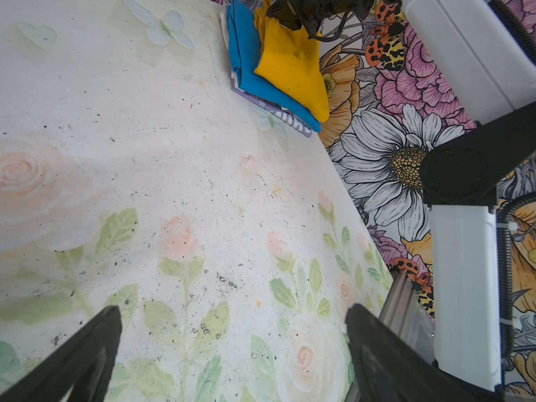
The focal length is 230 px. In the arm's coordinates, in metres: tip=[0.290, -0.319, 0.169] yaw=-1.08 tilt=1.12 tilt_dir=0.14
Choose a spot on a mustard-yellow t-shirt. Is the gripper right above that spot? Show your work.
Mustard-yellow t-shirt: pixel (291, 67)
Spot straight below the gripper: (129, 331)
Gap right in the picture ≈ 0.172 m
Gap up in the picture ≈ 0.384 m
Picture right, in the arm's axes = (cos(yaw), sin(yaw)) = (cos(-1.08), sin(-1.08)) = (0.471, -0.882)
Picture up, in the arm's axes = (-sin(yaw), cos(yaw)) = (0.882, 0.471)
Move = gap right × picture right + gap up × picture up = 0.172 × (0.471, -0.882) + 0.384 × (0.882, 0.471) = (0.420, 0.029) m
Goal = tip + move = (0.290, -0.319) + (0.420, 0.029) = (0.710, -0.290) m
Distance to move = √(0.420² + 0.029²) = 0.421 m
Lined up (within 0.02 m)? 0.421 ≥ 0.02, so no
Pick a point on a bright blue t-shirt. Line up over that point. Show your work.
Bright blue t-shirt: pixel (245, 53)
Spot straight below the gripper: (129, 331)
Gap right in the picture ≈ 0.101 m
Gap up in the picture ≈ 0.412 m
Picture right, in the arm's axes = (cos(yaw), sin(yaw)) = (cos(-1.08), sin(-1.08)) = (0.471, -0.882)
Picture up, in the arm's axes = (-sin(yaw), cos(yaw)) = (0.882, 0.471)
Move = gap right × picture right + gap up × picture up = 0.101 × (0.471, -0.882) + 0.412 × (0.882, 0.471) = (0.411, 0.105) m
Goal = tip + move = (0.290, -0.319) + (0.411, 0.105) = (0.701, -0.214) m
Distance to move = √(0.411² + 0.105²) = 0.424 m
Lined up before the move (within 0.02 m)? 0.424 ≥ 0.02, so no
